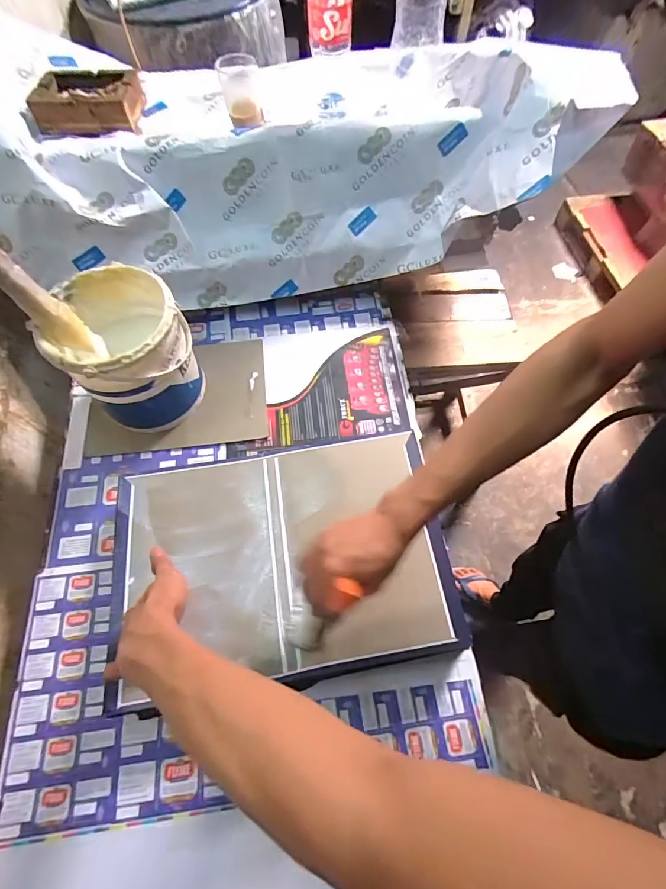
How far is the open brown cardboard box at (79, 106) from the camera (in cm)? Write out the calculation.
Edges: (26, 105), (146, 102)
Physical size ≈ 20.8 cm
Apparent size = sqrt((146 - 26)^2 + (105 - 102)^2) = 120 px
Focal length ≈ 410 px
Distance = focal length * physical size / apparent size = 410 * 20.8 / 120 = 71.1 cm
